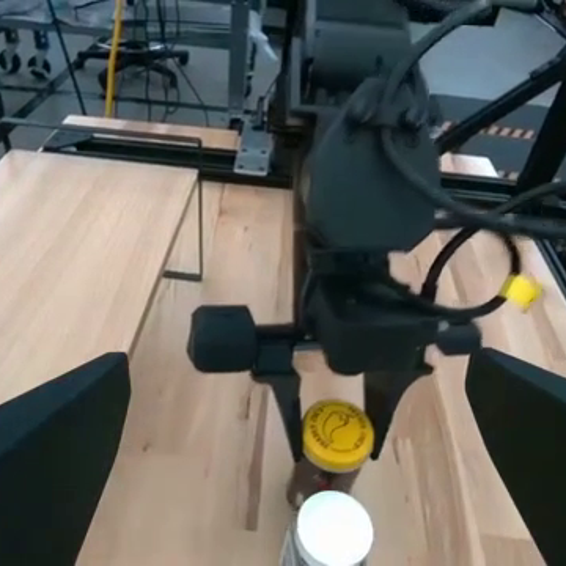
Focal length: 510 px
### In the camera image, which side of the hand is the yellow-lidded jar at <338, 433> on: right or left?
Right.

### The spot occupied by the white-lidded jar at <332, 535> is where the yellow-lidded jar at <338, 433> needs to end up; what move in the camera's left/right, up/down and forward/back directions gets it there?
1.0 centimetres to the left, 4.8 centimetres down, 4.1 centimetres back.

